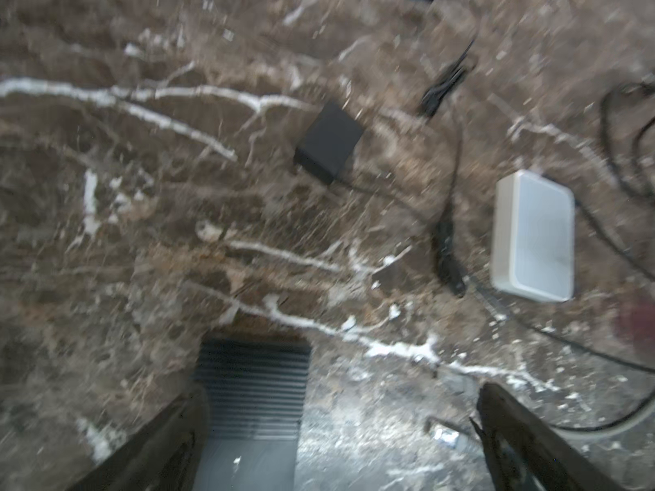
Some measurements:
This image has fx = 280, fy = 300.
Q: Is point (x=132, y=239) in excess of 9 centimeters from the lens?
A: yes
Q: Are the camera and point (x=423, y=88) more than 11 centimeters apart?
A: yes
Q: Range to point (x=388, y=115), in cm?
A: 25.0
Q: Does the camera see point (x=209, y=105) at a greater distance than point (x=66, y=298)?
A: yes
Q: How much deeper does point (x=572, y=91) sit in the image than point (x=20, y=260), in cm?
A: 15.2
